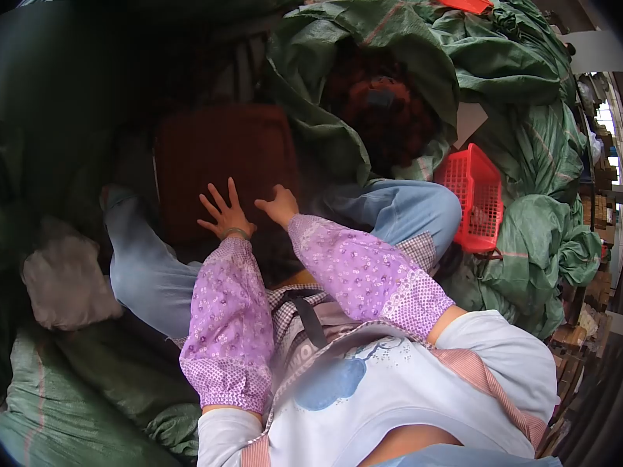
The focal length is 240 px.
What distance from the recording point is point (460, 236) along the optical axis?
64.5 centimetres

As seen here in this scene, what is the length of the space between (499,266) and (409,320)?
1.026 metres

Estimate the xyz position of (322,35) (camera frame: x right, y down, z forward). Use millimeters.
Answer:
(34, -543, 493)

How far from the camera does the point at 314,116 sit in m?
0.612

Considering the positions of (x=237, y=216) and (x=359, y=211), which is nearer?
(x=237, y=216)

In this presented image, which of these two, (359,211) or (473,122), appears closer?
(359,211)

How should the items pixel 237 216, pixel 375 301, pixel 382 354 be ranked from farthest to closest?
pixel 237 216 > pixel 375 301 > pixel 382 354

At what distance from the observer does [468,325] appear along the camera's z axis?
19.2 cm

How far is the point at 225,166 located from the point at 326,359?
0.421 meters

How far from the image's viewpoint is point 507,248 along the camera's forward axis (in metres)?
0.872

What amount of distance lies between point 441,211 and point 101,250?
94.4 cm

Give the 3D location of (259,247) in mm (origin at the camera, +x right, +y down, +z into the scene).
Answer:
(-165, 45, 755)

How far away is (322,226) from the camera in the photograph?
0.373 meters

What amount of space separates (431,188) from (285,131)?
363mm

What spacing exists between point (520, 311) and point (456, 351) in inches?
53.27

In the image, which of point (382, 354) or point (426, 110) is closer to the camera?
point (382, 354)

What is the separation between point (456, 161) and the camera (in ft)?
2.291

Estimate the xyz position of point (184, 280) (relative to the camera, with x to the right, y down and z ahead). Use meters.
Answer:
(-0.198, 0.074, 0.331)

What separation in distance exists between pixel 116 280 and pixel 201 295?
0.139 meters

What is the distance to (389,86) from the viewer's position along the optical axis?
53.6cm

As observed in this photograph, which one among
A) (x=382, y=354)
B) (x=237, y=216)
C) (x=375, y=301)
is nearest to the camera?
(x=382, y=354)

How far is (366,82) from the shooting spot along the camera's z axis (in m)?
0.575

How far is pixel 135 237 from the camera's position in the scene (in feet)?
1.162
